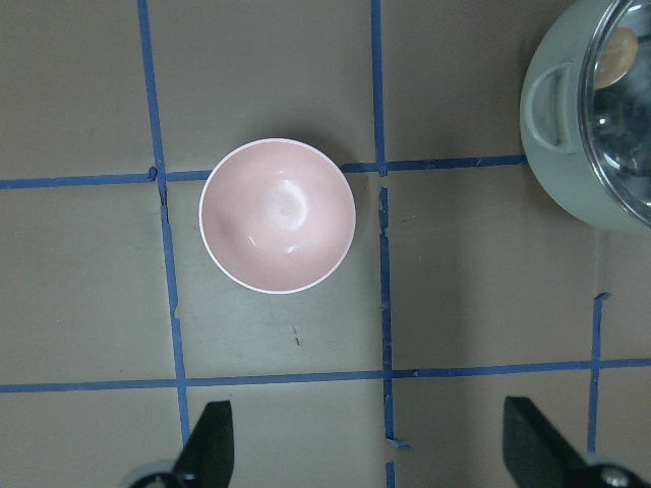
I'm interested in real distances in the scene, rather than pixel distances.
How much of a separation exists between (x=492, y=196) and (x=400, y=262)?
12.3 centimetres

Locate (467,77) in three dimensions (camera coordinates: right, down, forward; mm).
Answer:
(143, -173, 491)

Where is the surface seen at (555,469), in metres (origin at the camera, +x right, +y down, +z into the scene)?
(0.054, 0.054, 0.113)

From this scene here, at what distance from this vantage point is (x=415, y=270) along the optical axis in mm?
526

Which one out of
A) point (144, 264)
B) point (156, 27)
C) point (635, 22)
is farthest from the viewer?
point (144, 264)

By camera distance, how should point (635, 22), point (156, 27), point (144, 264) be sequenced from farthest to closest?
point (144, 264) > point (156, 27) > point (635, 22)

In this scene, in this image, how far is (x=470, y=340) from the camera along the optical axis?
53.9 centimetres

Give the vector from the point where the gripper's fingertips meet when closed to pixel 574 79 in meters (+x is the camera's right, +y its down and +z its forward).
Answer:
(0.183, -0.189, 0.214)

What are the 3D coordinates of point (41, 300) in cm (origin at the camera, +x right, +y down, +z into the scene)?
(-32.8, 6.5, 53.3)

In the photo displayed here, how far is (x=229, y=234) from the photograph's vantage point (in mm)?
489

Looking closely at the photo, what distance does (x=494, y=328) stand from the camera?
0.536 metres

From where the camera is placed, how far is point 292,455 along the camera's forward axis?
0.564m

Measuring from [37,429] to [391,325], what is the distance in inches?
17.32

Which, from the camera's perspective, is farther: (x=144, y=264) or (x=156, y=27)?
(x=144, y=264)

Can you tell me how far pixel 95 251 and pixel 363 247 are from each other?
0.981ft

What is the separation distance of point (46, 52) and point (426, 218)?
438 mm

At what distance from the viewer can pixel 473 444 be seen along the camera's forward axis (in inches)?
22.05

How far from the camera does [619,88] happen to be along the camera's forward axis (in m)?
0.445

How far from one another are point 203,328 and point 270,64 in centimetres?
30.0

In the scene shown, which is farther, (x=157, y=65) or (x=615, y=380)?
(x=615, y=380)

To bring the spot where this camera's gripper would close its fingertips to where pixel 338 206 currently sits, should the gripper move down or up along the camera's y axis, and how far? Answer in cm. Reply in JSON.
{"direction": "up", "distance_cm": 9.5}

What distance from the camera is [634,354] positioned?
0.540 meters

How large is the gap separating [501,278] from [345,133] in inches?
9.30

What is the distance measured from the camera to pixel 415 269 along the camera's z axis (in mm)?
525

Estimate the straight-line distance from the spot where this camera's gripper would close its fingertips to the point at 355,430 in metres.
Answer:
0.430

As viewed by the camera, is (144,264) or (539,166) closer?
(539,166)

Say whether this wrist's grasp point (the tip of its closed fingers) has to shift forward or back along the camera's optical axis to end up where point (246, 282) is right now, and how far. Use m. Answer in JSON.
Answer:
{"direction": "forward", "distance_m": 0.302}
